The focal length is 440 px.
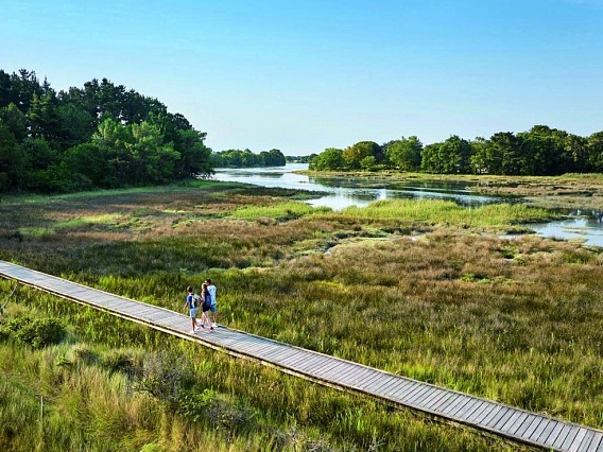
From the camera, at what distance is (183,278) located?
17276mm

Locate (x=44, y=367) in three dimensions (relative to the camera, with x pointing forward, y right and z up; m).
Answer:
(8.57, -5.24, -2.89)

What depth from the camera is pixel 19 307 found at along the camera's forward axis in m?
12.0

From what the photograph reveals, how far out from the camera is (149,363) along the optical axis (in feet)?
28.4

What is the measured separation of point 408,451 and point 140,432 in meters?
4.30

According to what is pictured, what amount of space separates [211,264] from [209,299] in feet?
33.0

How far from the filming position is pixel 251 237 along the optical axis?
94.5 ft

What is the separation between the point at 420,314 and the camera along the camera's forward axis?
14097mm

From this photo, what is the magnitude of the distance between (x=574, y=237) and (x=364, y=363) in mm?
29416

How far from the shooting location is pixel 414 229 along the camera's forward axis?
116 ft

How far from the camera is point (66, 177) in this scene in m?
58.7

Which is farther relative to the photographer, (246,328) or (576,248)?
(576,248)

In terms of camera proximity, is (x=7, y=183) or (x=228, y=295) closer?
(x=228, y=295)

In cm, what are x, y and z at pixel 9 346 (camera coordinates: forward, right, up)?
(946, -662, -273)

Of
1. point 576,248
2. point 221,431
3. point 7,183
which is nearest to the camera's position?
point 221,431

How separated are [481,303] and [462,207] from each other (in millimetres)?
33876

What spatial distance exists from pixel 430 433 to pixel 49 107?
77642mm

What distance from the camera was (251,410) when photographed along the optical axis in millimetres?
7841

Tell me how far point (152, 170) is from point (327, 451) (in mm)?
75916

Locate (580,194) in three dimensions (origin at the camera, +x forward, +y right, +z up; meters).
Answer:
(67.31, 40.81, 4.66)

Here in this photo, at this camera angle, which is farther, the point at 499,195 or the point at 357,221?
the point at 499,195

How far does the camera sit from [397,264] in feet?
71.4

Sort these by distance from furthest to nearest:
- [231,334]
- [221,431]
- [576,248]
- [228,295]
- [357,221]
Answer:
[357,221] > [576,248] > [228,295] > [231,334] > [221,431]
